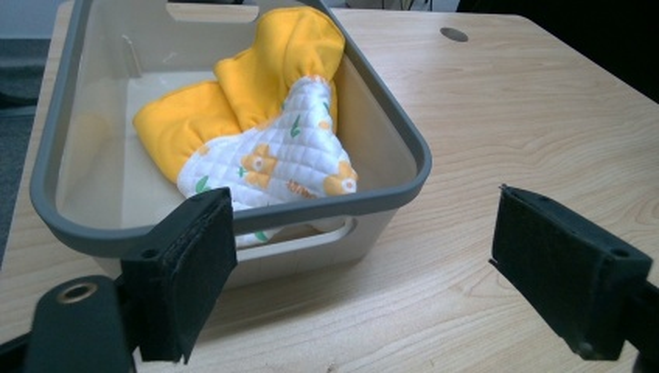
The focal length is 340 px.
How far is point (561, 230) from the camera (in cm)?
7.3
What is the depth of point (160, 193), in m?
0.25
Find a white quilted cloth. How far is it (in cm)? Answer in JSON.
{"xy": [280, 163], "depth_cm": 21.8}
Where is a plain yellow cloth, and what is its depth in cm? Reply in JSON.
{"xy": [213, 109], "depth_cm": 26.8}
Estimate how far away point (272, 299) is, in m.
0.21
